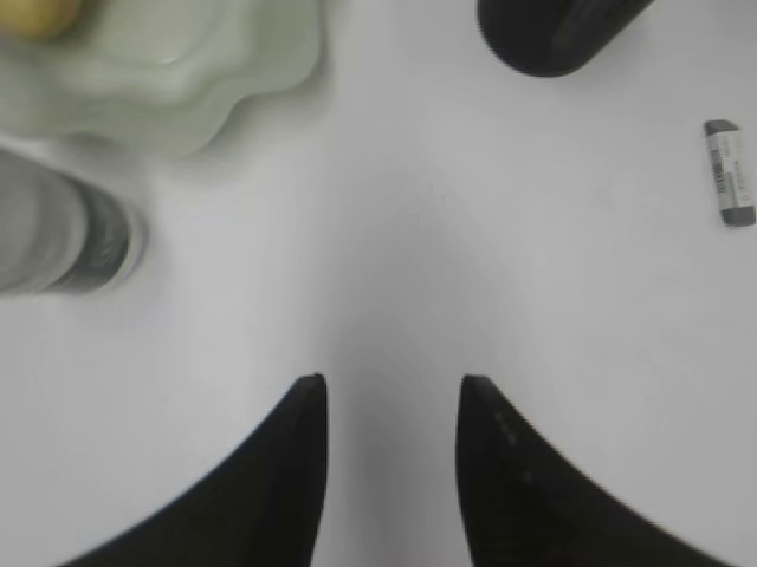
the blurred bottle at (59, 230) side relative to gripper (left/right):
Left.
the plate at (179, 71) in-plane TCP correction:
109 mm left, 56 mm up.
the pen holder at (556, 28) horizontal side vs hand:
Right.
in-hand camera vertical offset from the tool axis to the pen holder at (556, 28):
77 mm up.
the blurred bottle at (59, 230) vertical displacement from gripper boresight, wrist camera:
7 mm up.
the pen holder at (556, 28) camera range:
291 mm.
